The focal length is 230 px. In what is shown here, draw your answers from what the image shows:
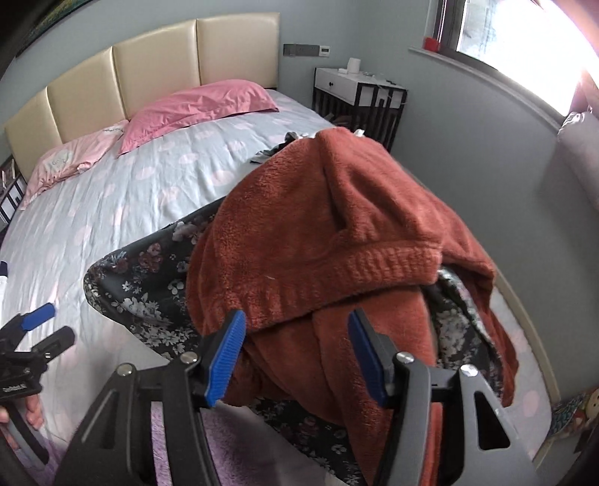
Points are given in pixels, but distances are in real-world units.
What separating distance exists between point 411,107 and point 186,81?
1340 millimetres

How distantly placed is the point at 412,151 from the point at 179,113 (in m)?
1.36

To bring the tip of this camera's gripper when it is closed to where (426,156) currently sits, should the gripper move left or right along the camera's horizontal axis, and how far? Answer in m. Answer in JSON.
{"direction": "right", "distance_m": 0.810}

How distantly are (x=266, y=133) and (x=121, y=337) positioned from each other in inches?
28.87

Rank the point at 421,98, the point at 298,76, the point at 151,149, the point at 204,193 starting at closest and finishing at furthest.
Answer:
1. the point at 204,193
2. the point at 151,149
3. the point at 421,98
4. the point at 298,76

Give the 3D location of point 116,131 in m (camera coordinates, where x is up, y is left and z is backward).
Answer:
(0.618, 0.920, -0.784)

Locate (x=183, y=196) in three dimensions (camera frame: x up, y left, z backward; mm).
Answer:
(139, 281, -513)

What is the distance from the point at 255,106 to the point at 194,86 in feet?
1.67

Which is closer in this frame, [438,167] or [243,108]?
[243,108]

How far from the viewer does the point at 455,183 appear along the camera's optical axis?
3.473 ft

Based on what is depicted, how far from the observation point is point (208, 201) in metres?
0.50

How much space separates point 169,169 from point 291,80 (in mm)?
1144

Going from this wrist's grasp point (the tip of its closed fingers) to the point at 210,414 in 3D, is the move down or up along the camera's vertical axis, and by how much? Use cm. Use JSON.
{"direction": "down", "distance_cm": 19.4}

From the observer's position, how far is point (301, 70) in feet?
3.86

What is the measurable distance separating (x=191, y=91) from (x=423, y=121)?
1.29 meters

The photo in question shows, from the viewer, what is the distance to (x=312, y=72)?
120.8 cm

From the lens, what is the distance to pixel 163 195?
0.52 meters

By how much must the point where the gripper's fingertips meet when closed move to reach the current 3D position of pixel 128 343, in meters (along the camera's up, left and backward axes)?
(-0.122, 0.291, -0.166)

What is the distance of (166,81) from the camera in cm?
83.2

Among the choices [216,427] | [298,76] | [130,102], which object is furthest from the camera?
[298,76]

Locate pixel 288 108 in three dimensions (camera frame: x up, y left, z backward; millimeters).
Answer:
(650, 34, -895)

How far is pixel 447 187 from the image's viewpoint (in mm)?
1118

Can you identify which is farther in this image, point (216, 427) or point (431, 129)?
point (431, 129)

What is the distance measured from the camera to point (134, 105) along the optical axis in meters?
0.84

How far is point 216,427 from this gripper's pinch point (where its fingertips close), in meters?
0.26

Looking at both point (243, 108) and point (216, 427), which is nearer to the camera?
point (216, 427)

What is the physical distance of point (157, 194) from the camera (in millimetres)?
520
